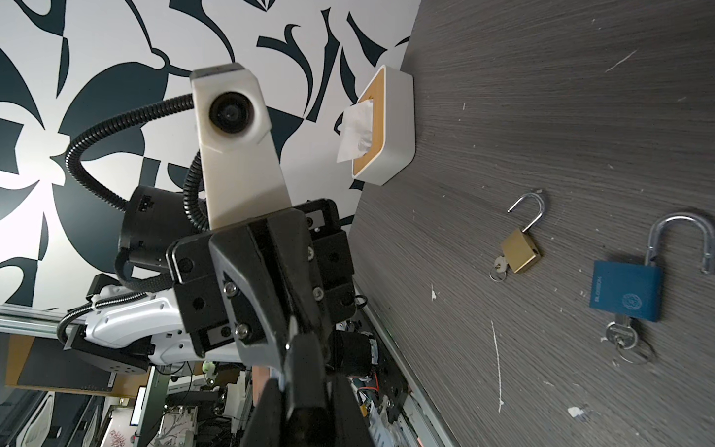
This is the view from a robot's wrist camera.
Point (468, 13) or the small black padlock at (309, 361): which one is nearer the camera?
The small black padlock at (309, 361)
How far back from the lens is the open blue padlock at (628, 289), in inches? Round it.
Approximately 10 inches
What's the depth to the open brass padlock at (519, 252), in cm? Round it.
Approximately 35 centimetres
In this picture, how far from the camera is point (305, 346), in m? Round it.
Approximately 0.10 metres
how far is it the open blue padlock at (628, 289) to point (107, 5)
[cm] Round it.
Approximately 80 centimetres
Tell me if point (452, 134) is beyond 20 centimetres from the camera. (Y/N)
Y
